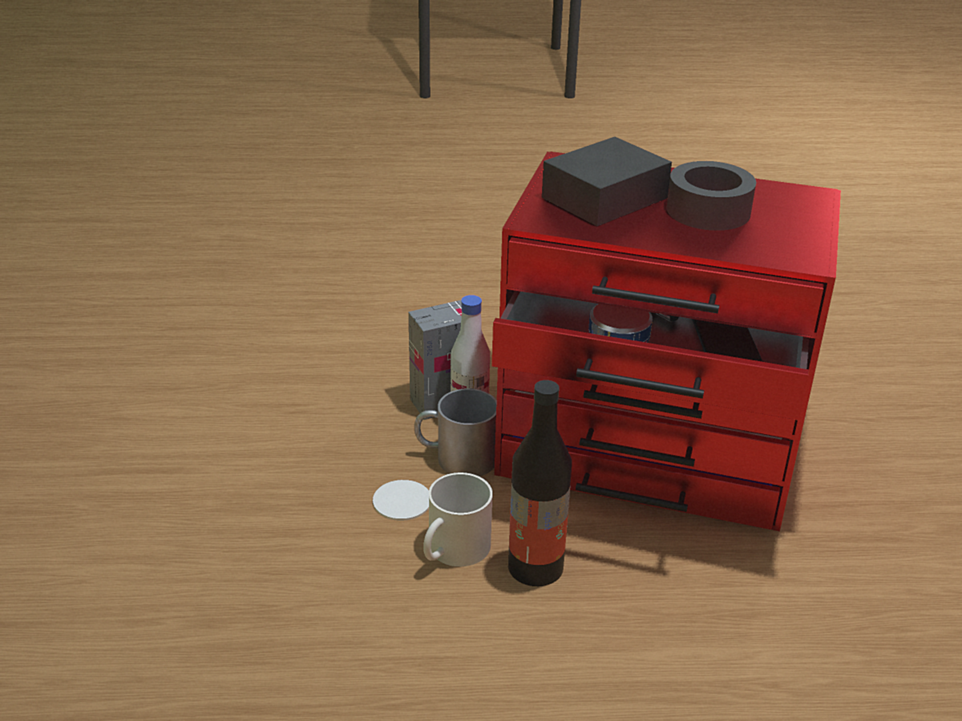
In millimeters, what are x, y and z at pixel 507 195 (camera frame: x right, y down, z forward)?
(59, -362, 2515)

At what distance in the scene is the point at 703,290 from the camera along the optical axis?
1444 mm

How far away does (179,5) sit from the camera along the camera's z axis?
3.598 metres

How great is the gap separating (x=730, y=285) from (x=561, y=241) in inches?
8.72

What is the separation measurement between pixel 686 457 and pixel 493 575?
1.007ft

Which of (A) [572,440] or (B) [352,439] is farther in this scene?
(B) [352,439]

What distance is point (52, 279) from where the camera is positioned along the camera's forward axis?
7.147 ft

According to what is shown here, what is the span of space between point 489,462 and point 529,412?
13.5 centimetres

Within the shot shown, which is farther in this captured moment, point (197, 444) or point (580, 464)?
point (197, 444)

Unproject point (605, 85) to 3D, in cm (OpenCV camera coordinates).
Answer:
(33.6, -74.2, 308.5)

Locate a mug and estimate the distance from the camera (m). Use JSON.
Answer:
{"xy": [463, 438], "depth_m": 1.675}

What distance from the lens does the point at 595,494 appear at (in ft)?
5.492

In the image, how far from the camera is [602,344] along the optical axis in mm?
1446

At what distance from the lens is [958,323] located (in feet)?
6.916

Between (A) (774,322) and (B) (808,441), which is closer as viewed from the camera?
(A) (774,322)

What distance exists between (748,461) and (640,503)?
17.8cm

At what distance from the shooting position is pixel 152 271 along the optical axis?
2.213m

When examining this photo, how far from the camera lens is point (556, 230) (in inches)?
58.62
